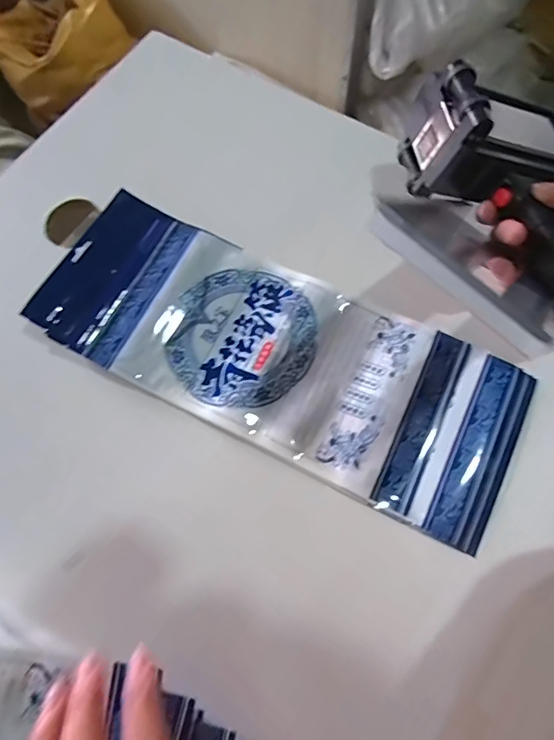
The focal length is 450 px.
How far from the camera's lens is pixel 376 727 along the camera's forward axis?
0.953 feet

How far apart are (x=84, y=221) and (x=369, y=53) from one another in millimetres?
839

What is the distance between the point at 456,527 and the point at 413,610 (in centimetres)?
7.1

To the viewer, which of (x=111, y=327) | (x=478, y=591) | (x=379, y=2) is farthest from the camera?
(x=379, y=2)

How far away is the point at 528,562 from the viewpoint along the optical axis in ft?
1.08

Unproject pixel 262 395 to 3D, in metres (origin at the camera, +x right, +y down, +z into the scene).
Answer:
(-0.012, 0.020, 0.361)

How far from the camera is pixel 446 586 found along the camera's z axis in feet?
1.11

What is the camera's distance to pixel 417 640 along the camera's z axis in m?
0.32

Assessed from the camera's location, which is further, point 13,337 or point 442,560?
point 13,337

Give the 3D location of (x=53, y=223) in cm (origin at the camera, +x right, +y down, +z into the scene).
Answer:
(-21.1, -13.8, 42.9)

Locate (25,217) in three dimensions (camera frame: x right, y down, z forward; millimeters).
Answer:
(-284, -171, 512)

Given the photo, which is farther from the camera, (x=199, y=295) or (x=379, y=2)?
(x=379, y=2)

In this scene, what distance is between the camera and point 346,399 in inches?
14.30

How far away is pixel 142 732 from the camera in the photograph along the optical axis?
0.636ft

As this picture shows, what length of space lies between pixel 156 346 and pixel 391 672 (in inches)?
11.65

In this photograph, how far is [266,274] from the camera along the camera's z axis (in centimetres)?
40.5

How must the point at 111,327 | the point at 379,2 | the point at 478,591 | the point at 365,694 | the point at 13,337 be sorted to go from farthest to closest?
1. the point at 379,2
2. the point at 13,337
3. the point at 111,327
4. the point at 478,591
5. the point at 365,694

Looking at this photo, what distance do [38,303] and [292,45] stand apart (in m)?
1.03

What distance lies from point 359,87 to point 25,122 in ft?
3.19

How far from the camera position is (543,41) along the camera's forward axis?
1315mm

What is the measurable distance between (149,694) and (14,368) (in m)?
0.32

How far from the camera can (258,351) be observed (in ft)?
1.23

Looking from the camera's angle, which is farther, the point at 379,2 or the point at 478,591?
the point at 379,2
